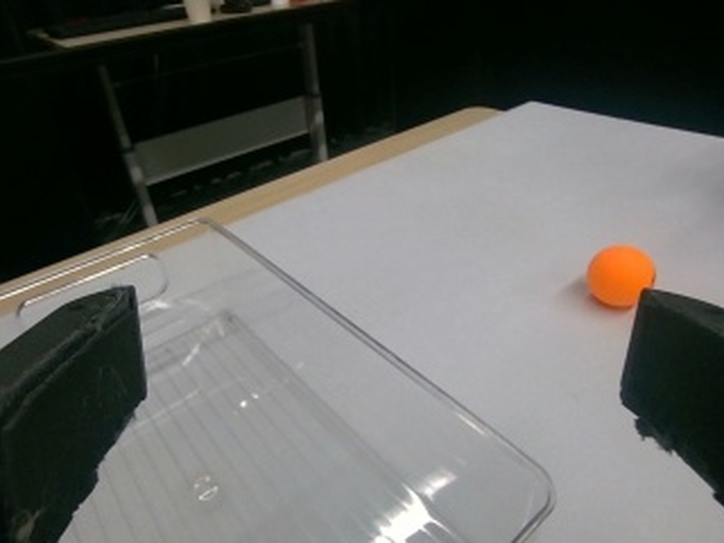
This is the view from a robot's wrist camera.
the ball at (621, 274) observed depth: 32.0cm.
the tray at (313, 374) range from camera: 30.5cm.
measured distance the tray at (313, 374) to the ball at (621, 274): 20.5cm.
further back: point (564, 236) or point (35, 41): Point (35, 41).
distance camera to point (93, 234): 134.9cm.
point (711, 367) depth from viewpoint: 6.7cm.
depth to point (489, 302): 35.8cm.
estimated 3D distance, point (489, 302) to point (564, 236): 11.7cm.
